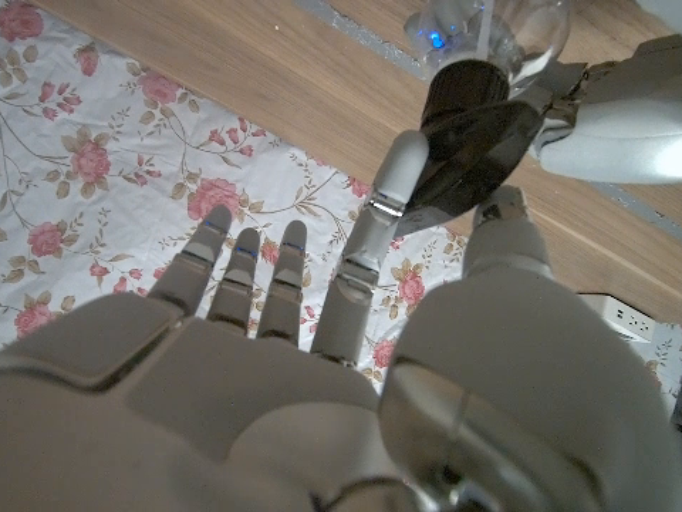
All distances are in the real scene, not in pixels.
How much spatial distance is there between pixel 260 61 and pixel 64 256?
388mm

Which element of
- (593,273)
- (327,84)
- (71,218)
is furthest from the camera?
(593,273)

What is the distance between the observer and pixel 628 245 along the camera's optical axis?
19.32 inches

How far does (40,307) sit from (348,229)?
49.7cm

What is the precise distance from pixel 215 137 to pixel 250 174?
0.080 meters

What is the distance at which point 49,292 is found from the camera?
42.3 cm

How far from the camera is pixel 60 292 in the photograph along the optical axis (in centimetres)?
42.7

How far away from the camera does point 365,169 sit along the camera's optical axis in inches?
21.51

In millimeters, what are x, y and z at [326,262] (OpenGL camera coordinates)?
(-30, -11, -570)

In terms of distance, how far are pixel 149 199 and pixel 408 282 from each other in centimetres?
47.0

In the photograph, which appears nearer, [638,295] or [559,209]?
[559,209]

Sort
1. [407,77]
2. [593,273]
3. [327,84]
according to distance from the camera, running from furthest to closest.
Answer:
[593,273], [327,84], [407,77]

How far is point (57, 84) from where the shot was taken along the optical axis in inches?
17.55

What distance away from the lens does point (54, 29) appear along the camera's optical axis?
44.5 centimetres

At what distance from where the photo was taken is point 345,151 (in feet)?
1.677

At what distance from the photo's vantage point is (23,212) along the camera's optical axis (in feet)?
1.389

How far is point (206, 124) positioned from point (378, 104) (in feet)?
0.971

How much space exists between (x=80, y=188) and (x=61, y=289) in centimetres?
14.4

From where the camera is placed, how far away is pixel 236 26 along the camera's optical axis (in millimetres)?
350

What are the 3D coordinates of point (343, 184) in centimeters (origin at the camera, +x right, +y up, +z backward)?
(0.0, 12.1, -58.5)

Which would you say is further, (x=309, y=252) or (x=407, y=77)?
(x=309, y=252)

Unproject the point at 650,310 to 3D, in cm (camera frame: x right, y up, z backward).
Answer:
(58.4, -9.8, -66.9)

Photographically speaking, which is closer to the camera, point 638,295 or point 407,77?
point 407,77
